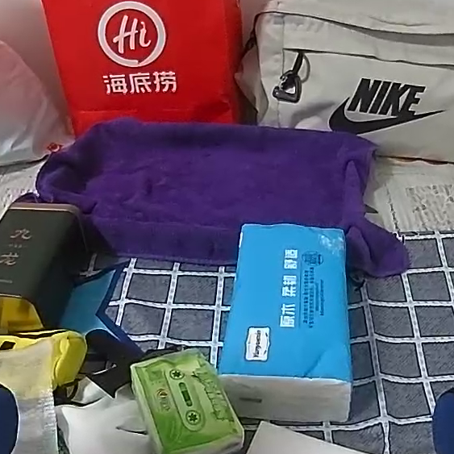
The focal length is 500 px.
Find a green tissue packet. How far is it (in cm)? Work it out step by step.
Position in the image: (190, 420)
Endpoints: (145, 423), (224, 392)
Apparent span = sqrt((224 - 145)^2 + (423 - 392)^2) = 85 px
Physical span: about 5.3 cm
Depth = focal length * physical span / apparent span = 500 * 5.3 / 85 = 31.2 cm
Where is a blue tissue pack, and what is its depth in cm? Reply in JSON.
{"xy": [285, 354], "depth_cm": 31.7}
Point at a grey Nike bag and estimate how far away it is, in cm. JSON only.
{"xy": [410, 74], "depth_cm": 54.1}
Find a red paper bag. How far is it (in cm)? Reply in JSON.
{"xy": [141, 12], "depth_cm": 52.8}
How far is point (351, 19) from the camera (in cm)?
53.8
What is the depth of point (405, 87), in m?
0.544
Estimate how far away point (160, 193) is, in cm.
55.2
